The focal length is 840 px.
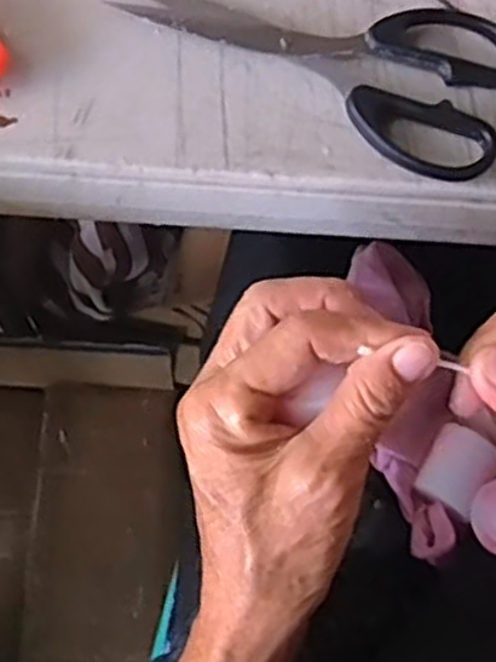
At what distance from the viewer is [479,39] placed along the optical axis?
13.91 inches

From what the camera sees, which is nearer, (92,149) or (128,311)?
(92,149)

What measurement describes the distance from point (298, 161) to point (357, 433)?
12.0cm

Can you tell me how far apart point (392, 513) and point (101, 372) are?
1.366 feet

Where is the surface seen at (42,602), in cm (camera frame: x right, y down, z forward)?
(-17.6, 23.0, 75.0)

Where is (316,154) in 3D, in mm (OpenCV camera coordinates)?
(28, -72, 339)

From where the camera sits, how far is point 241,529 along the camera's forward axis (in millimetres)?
278

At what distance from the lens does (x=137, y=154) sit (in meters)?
0.332

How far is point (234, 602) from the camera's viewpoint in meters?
0.284

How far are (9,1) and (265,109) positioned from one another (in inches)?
4.71

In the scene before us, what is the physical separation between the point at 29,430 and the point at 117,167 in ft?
1.735

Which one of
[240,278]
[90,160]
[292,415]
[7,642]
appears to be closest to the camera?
[292,415]

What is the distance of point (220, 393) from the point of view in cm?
27.9

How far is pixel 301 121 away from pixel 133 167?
72 millimetres

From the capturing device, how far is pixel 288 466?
0.276 metres

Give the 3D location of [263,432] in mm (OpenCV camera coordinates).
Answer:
(5, 32, 280)

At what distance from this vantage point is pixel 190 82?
0.342 metres

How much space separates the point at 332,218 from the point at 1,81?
0.487ft

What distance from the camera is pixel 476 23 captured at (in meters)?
0.351

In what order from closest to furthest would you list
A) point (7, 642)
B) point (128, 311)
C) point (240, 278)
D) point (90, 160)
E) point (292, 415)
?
point (292, 415)
point (90, 160)
point (240, 278)
point (128, 311)
point (7, 642)

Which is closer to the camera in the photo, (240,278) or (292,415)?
(292,415)

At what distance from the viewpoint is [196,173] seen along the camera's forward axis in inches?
13.18

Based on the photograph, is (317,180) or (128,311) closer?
(317,180)
